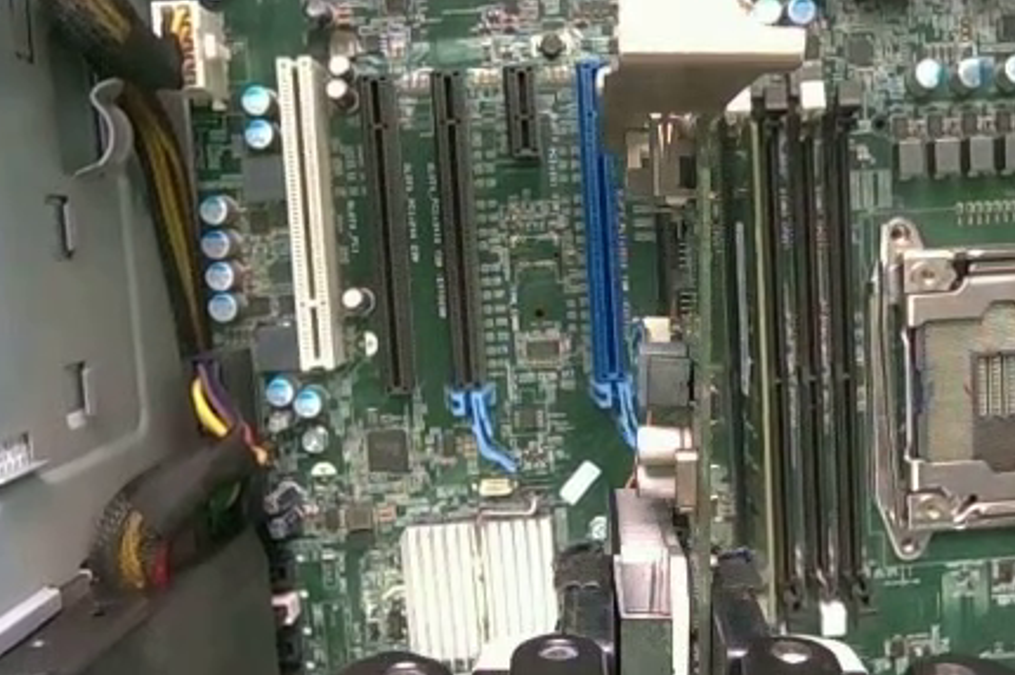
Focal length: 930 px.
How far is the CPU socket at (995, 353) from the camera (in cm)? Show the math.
Actual span ≈ 8.4 cm
Edge pixels: (990, 248), (1004, 526)
Span in pixels = sqrt((1004 - 990)^2 + (526 - 248)^2) = 278 px
Depth = focal length * actual span / span in pixels = 930 * 8.4 / 278 = 28.1 cm
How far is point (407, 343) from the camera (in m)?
0.266
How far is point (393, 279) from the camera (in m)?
0.262
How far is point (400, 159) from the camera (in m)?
0.264
